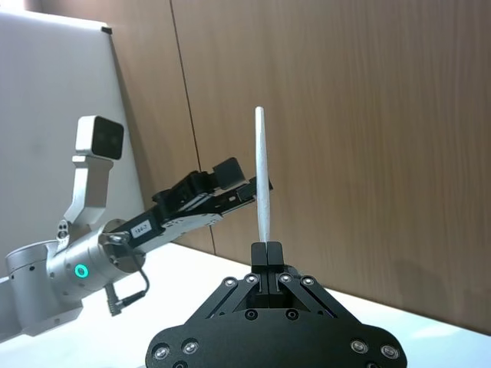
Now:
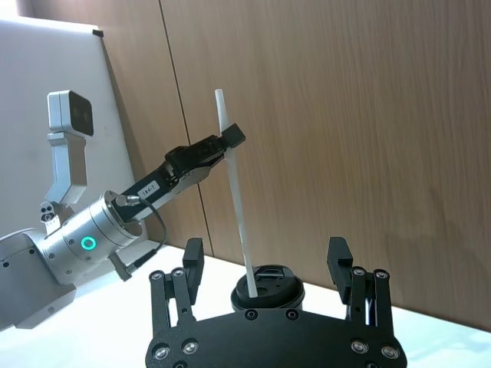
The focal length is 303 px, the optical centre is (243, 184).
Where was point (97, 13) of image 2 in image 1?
[106, 10]
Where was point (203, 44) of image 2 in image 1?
[213, 45]
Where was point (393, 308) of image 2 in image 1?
[393, 309]
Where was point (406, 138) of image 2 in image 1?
[412, 145]
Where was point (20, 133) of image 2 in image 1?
[27, 127]
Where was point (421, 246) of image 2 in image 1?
[422, 250]
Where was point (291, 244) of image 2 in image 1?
[294, 244]
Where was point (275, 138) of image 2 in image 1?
[281, 140]
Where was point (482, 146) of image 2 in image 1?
[485, 154]
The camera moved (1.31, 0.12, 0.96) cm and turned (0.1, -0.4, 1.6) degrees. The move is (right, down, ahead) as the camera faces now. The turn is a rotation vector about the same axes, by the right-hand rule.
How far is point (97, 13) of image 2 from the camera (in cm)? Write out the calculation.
In image 1: (106, 10)
Lens distortion: small
Corrected for the turn = (106, 10) rotated by (-0.1, 0.4, -1.6) degrees = (104, 15)
Disparity in x = 104 - 97 = 7 px, too small to triangulate
Estimated depth ≈ 77.8 cm
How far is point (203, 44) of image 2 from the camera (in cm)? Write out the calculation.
In image 1: (213, 45)
Lens distortion: small
Corrected for the turn = (213, 45) rotated by (-0.1, 0.4, -1.6) degrees = (211, 47)
Disparity in x = 211 - 203 = 8 px, too small to triangulate
Estimated depth ≈ 54.3 cm
